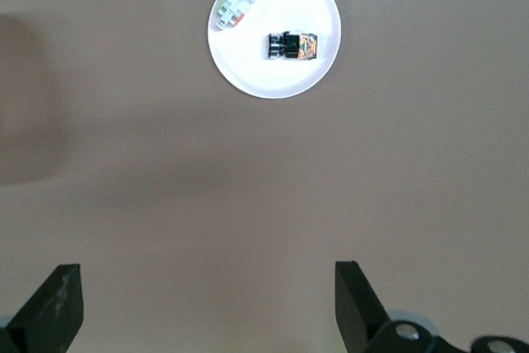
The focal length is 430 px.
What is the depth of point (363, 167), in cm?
64.2
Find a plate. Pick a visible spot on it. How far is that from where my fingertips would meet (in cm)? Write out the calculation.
Where the fingertips would meet: at (208, 271), depth ≈ 16.4 cm
Plate: at (294, 3), depth ≈ 60.0 cm
Ahead = object depth − fingertip depth = 60.0 − 16.4 = 43.6 cm
Right of the fingertips ≈ 9.2 cm
Down from the fingertips ≈ -21.4 cm
Total distance = √(ahead² + right² + down²) = √(43.6² + 9.2² + (-21.4)²) = 49.4 cm
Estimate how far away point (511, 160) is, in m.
0.627
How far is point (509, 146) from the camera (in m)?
0.624
